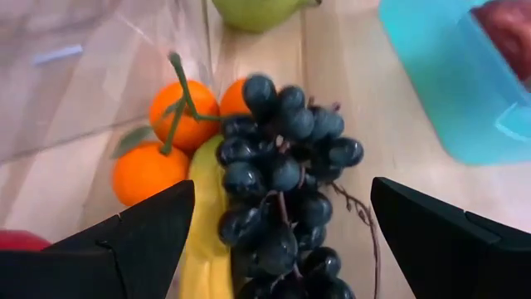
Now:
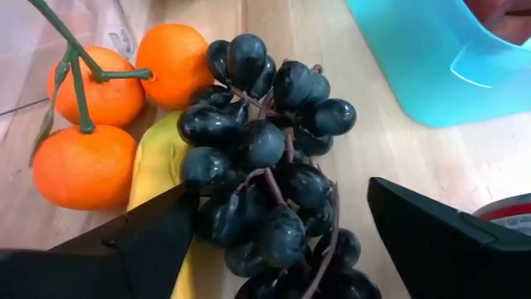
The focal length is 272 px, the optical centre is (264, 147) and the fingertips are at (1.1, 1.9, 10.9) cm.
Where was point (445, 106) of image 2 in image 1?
[484, 150]
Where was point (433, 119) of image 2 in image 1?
[470, 158]
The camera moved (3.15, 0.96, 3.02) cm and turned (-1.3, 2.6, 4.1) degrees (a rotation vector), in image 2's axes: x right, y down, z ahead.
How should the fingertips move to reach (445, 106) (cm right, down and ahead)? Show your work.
Match in image 1: (484, 150)
Lens distortion: small
Corrected for the turn = (484, 150) rotated by (1.3, -2.6, -4.1) degrees = (464, 129)
Disparity in y = 129 − 106 = 23 px
Pixels from centre = 129 − 147 = -18 px
Depth = (focal length × move down − pixels from centre × move ahead) ÷ disparity = (272 × 0.96 − (-18) × 3.02) ÷ 23 = (261.12 − (-54.36)) ÷ 23 = 315.48 ÷ 23 = 13.7 cm
Right of the camera ≈ 9.3 cm
Down from the camera ≈ -2.1 cm
From the fingertips = (right, down, depth) − fingertips = (9.3, -2.1, 13.7) − (1.1, 1.9, 10.9) = (8.2, -4.0, 2.8) cm
Is that point where the fingertips would close? no
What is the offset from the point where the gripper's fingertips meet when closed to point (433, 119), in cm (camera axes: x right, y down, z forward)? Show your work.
Match in image 1: (470, 158)
Lens distortion: small
Corrected for the turn = (470, 158) rotated by (1.3, -2.6, -4.1) degrees = (451, 138)
Disparity in y = 138 − 119 = 19 px
Pixels from centre = 138 − 147 = -9 px
Depth = (focal length × move down − pixels from centre × move ahead) ÷ disparity = (272 × 0.96 − (-9) × 3.02) ÷ 19 = (261.12 − (-27.18)) ÷ 19 = 288.3 ÷ 19 = 15.2 cm
Right of the camera ≈ 9.6 cm
Down from the camera ≈ -1.6 cm
From the fingertips = (right, down, depth) − fingertips = (9.6, -1.6, 15.2) − (1.1, 1.9, 10.9) = (8.5, -3.5, 4.3) cm
Is that point where the fingertips would close? no
